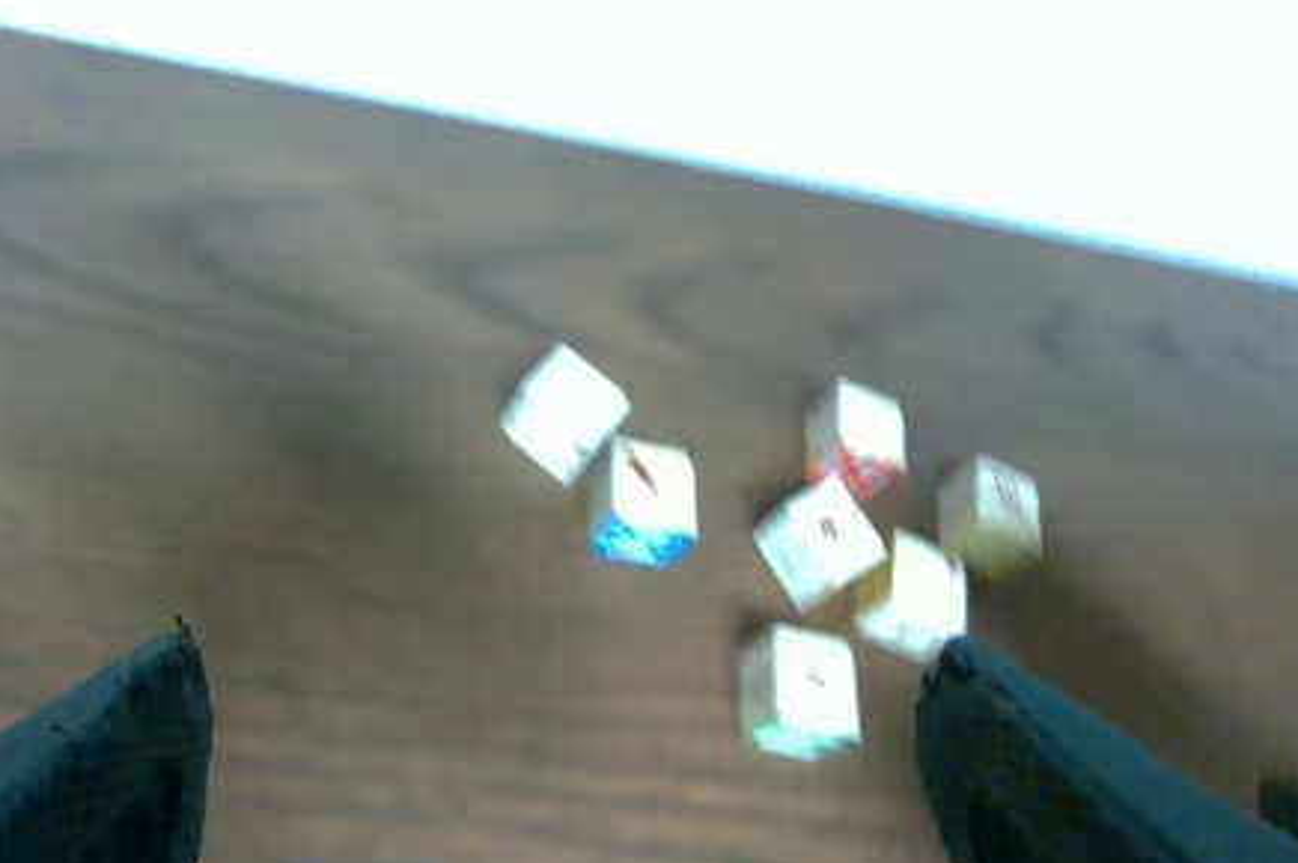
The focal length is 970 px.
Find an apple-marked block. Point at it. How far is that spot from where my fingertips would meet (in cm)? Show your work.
Where the fingertips would meet: pixel (559, 690), depth ≈ 9.5 cm
Apple-marked block: pixel (644, 468), depth ≈ 34.7 cm
Forward = object depth - fingertip depth = 34.7 - 9.5 = 25.2 cm
Right of the fingertips ≈ 2.8 cm
Down from the fingertips ≈ 0.9 cm
Total distance = sqrt(forward^2 + right^2 + down^2) = sqrt(25.2^2 + 2.8^2 + 0.9^2) = 25.4 cm
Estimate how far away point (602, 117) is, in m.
0.483
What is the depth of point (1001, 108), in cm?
50.7
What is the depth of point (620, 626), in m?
0.342
